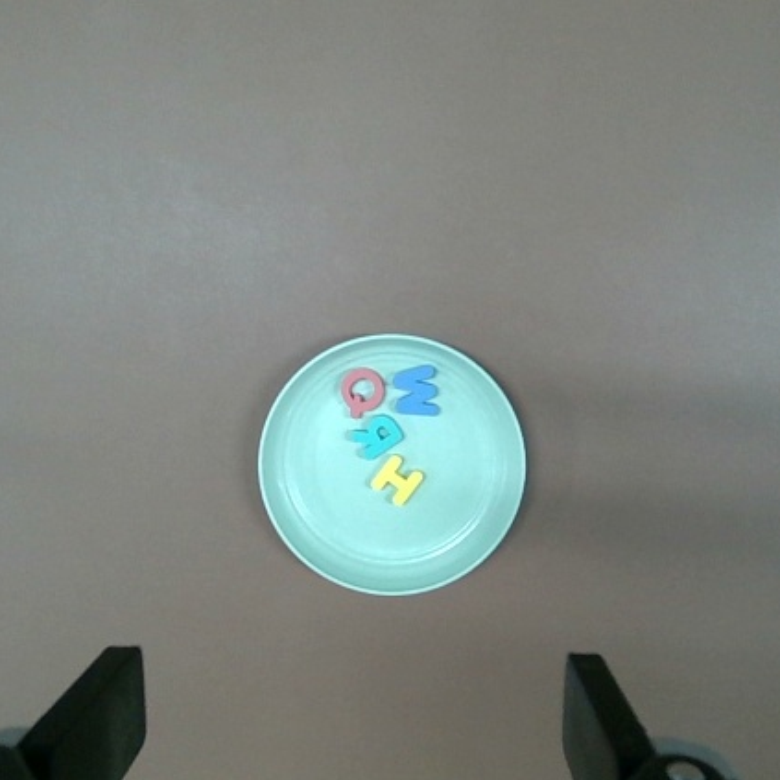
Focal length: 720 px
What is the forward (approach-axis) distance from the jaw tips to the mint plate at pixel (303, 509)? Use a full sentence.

The approach-axis offset between the TCP and the mint plate at pixel (303, 509) is 39.0 cm.

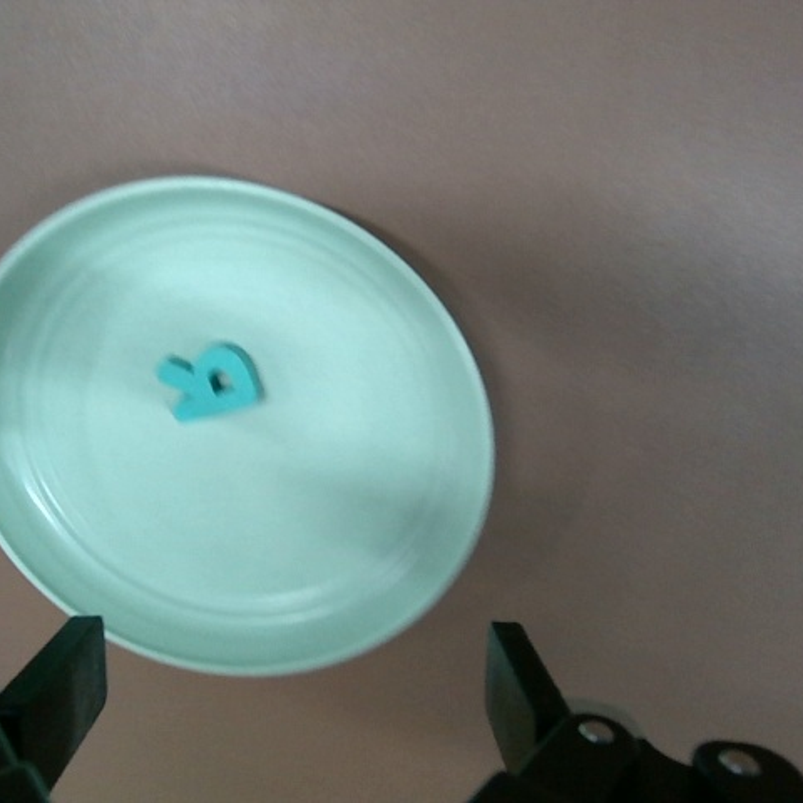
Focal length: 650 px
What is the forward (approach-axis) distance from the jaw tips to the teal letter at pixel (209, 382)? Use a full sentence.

The approach-axis offset between the TCP and the teal letter at pixel (209, 382) is 8.6 cm.

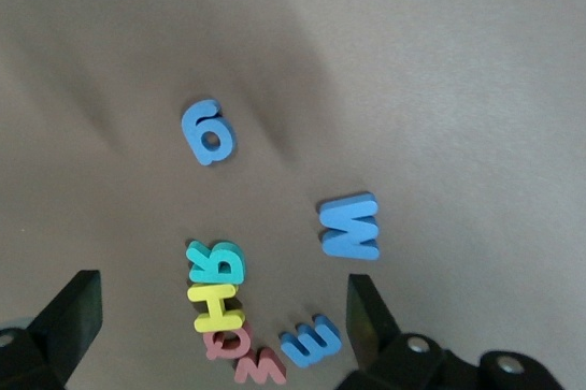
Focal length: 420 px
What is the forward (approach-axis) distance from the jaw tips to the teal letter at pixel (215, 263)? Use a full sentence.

The approach-axis offset between the TCP and the teal letter at pixel (215, 263) is 8.5 cm.

